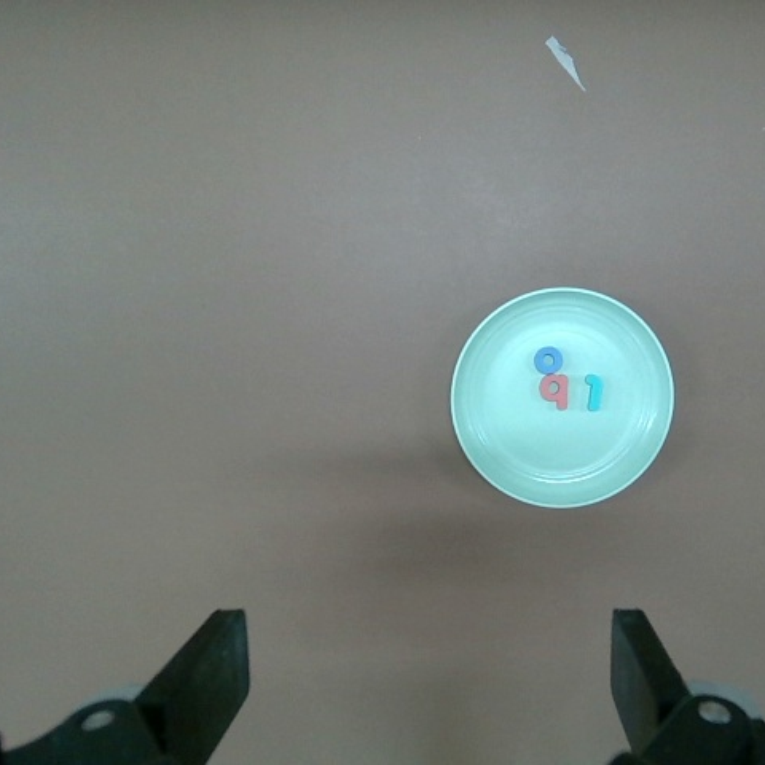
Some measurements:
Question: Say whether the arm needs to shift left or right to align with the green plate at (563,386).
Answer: Right, I think.

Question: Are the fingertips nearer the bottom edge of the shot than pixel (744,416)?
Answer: Yes.

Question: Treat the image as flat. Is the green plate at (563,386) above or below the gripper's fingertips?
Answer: The green plate at (563,386) appears above the gripper's fingertips in the image.

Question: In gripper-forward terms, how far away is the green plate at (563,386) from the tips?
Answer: Still 15.8 in.

